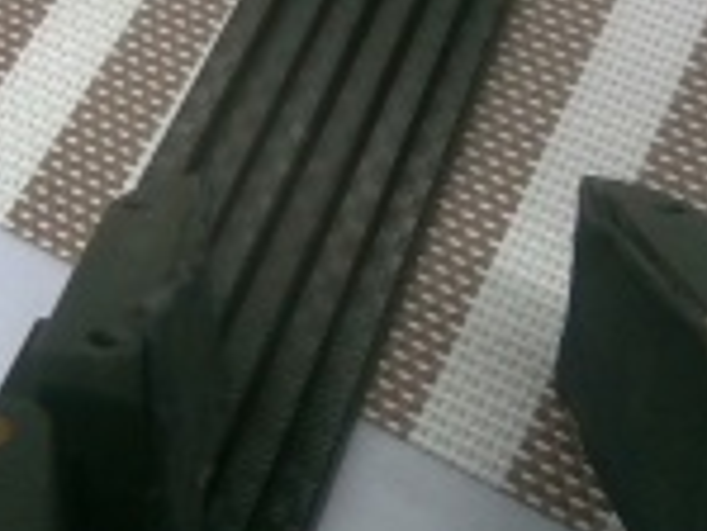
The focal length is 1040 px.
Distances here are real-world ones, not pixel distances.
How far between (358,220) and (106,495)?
56 millimetres

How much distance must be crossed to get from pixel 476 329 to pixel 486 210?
0.015 m

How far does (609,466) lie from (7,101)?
3.55 inches

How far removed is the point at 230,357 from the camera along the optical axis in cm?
11.8

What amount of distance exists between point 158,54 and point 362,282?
0.042 m

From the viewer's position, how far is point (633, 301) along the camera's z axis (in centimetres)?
8.3

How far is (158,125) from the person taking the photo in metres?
0.132

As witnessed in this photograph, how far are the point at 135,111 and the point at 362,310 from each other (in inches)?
1.60

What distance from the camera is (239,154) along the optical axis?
126mm

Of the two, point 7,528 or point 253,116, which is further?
point 253,116

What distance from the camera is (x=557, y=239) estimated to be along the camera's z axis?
0.126m

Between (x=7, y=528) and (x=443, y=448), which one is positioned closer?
(x=7, y=528)

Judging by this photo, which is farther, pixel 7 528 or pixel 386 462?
pixel 386 462

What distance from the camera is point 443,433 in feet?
0.394

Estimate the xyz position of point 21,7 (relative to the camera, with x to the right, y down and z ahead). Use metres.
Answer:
(-0.046, -0.036, 0.138)

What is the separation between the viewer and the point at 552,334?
0.401 feet

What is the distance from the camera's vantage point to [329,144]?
126mm

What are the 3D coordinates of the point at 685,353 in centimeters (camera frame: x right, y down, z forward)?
(2.3, 0.6, 7.5)

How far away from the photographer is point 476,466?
119 mm

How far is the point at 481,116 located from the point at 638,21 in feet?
0.080

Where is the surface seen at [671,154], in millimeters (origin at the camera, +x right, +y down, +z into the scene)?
(39, -14, 128)
